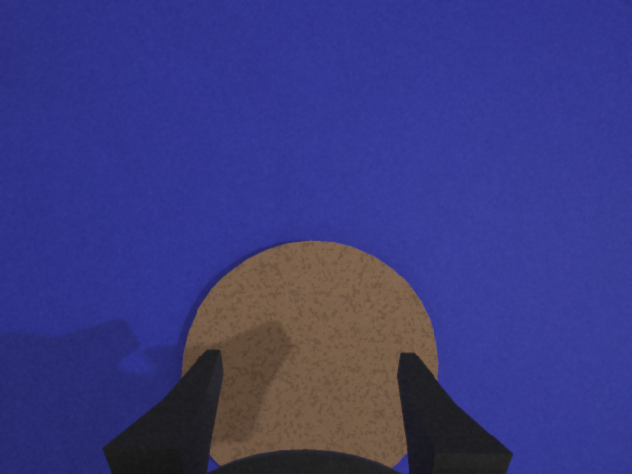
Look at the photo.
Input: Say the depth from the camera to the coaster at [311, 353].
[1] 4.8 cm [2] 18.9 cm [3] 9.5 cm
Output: 2
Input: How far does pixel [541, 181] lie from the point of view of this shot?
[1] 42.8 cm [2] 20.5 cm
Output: 2
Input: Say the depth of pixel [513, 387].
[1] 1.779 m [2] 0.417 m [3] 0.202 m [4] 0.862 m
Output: 3
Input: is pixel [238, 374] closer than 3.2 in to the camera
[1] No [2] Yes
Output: 1
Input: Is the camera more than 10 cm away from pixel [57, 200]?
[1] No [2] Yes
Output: 2
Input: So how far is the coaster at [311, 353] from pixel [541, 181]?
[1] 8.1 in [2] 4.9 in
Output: 2
